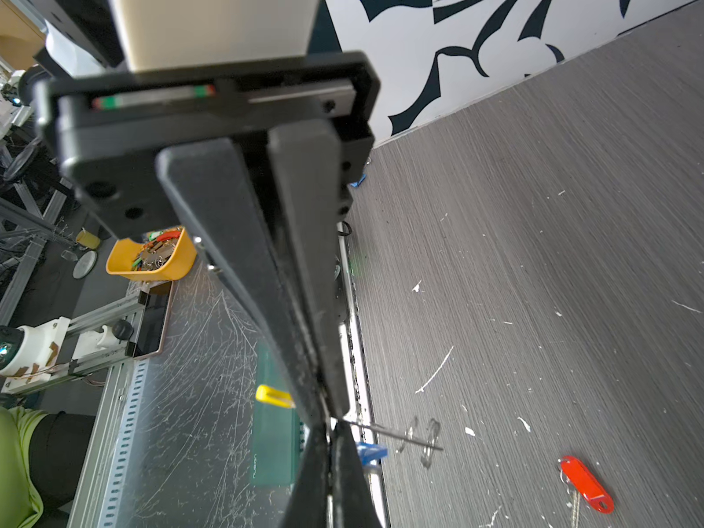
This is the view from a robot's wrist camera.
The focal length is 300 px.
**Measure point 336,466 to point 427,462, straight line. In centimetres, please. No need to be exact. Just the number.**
36

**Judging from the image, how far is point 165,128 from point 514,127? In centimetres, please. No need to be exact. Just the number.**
60

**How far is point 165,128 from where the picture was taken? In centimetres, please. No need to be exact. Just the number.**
7

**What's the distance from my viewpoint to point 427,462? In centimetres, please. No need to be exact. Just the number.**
37

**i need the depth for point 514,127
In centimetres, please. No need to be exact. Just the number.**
54

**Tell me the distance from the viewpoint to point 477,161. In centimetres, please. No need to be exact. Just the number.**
54

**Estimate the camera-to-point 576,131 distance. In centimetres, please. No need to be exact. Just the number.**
50

